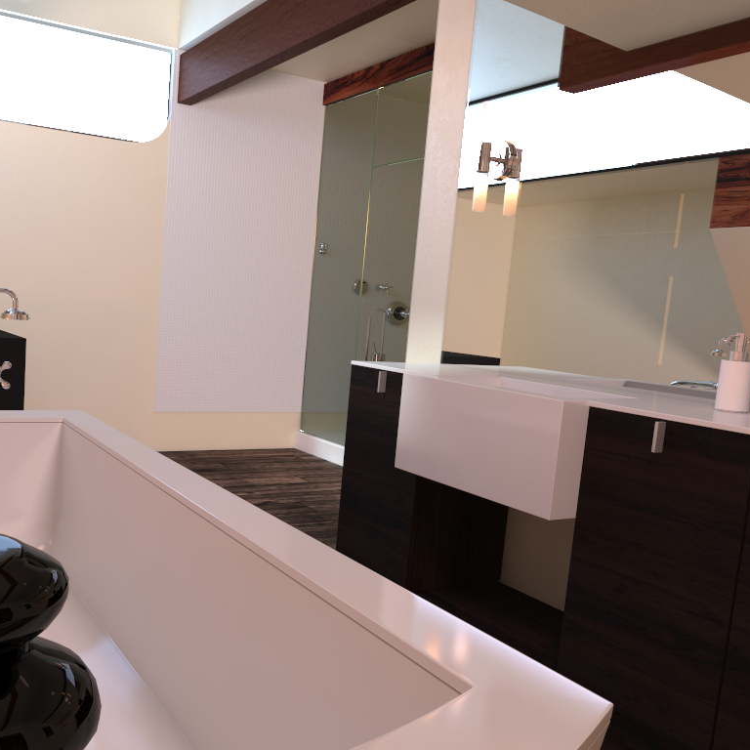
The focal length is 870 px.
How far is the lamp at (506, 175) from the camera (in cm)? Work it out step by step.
Edges: (514, 145), (503, 215)
Physical size ~ 22.1 cm
Size in the image = sqrt((514 - 503)**2 + (215 - 145)**2) = 71 px
Depth = focal length * physical size / size in the image = 870 * 22.1 / 71 = 270.8 cm
